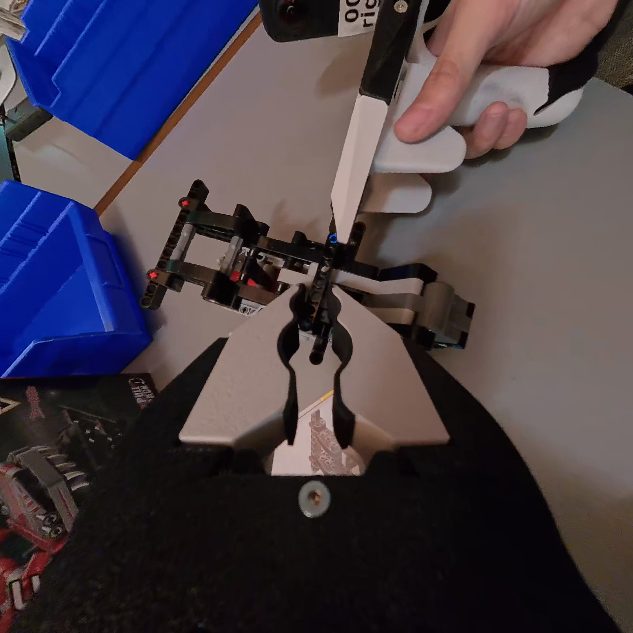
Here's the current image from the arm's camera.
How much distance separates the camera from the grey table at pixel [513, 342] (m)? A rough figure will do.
It's about 0.17 m away.
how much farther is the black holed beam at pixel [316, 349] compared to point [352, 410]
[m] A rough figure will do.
Something like 0.07 m.
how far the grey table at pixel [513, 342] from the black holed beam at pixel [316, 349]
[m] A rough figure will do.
It comes to 0.13 m.
